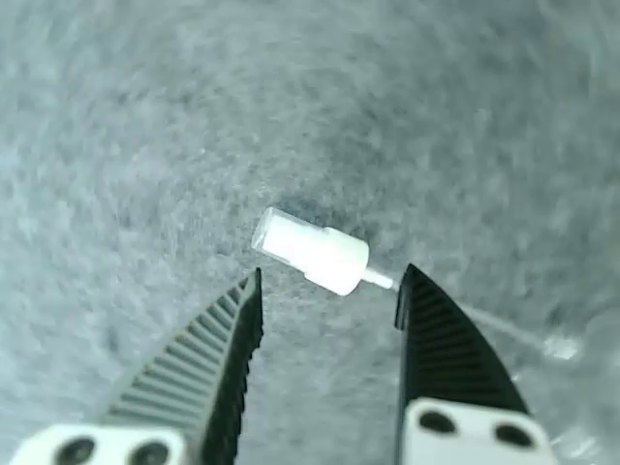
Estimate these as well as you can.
point x=462, y=367 distance to camera	8.7 centimeters
real distance point x=170, y=36 to point x=120, y=52	2.1 centimeters
3D distance between point x=268, y=47 and point x=462, y=367	13.7 centimeters
point-to-point distance point x=606, y=88–point x=33, y=347	27.6 centimeters
point x=170, y=36 range from camera	16.7 centimeters
